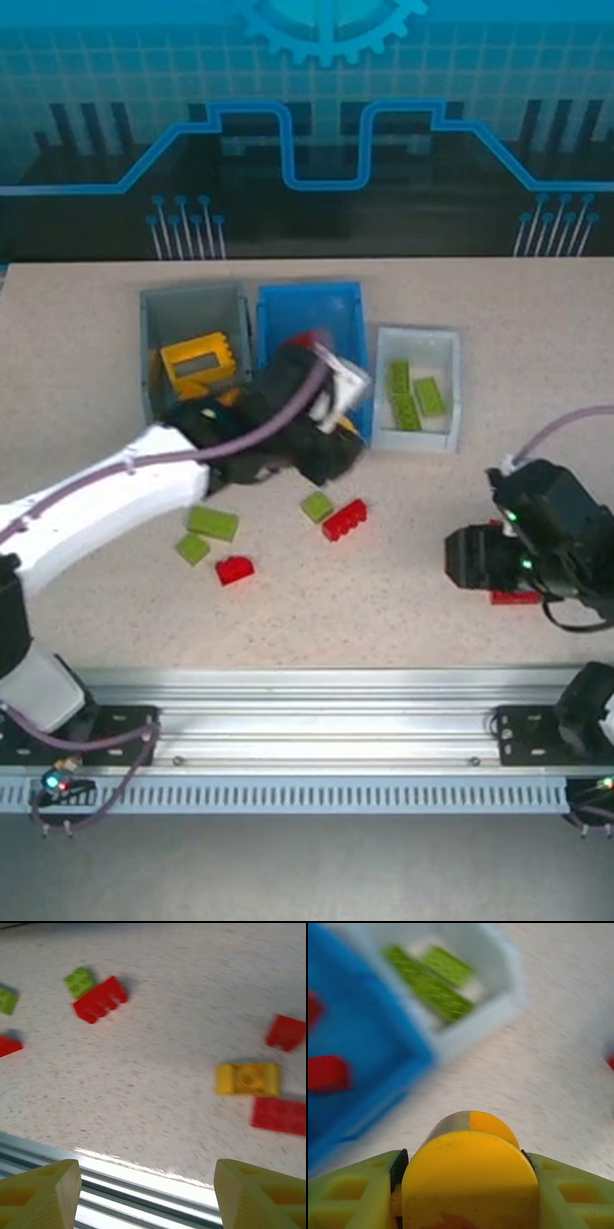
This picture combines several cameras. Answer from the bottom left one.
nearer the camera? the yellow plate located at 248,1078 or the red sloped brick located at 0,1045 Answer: The yellow plate.
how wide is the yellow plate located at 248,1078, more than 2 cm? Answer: Yes.
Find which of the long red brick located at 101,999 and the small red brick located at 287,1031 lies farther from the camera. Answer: The long red brick.
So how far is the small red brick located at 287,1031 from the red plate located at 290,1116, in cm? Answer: Approx. 7.9 cm.
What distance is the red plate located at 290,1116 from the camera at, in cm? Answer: Approx. 23.1 cm.
